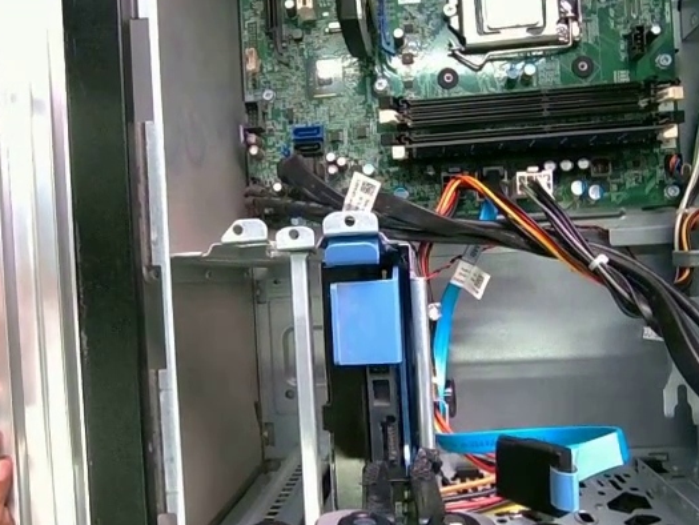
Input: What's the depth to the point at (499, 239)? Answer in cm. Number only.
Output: 24.1
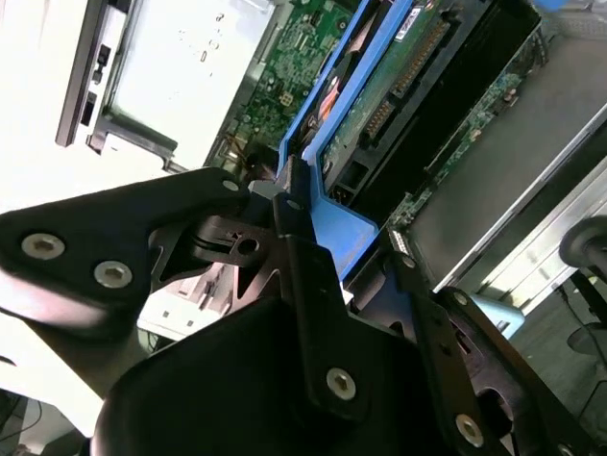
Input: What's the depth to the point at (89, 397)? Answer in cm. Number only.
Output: 6.2
